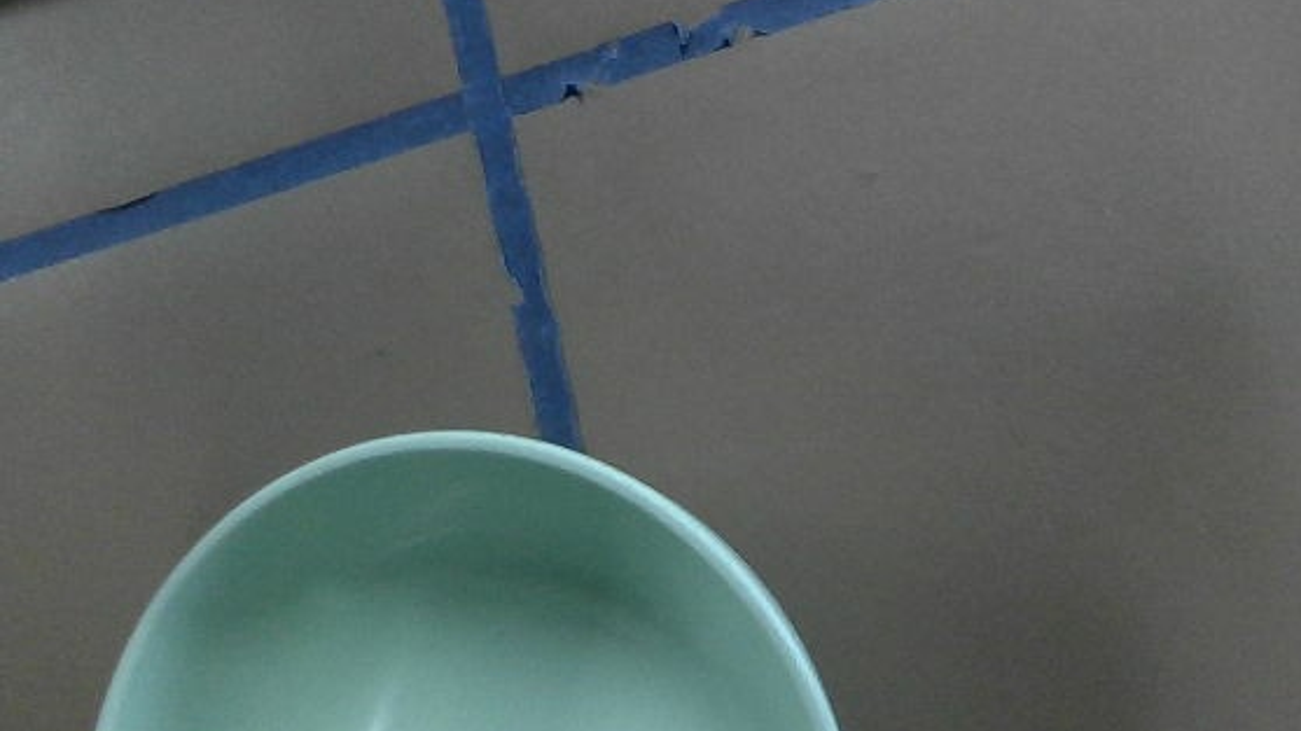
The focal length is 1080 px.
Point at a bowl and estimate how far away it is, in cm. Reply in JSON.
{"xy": [444, 629], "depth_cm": 22.1}
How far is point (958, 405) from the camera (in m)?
0.22
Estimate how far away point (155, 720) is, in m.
0.19
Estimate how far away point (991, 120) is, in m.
0.23
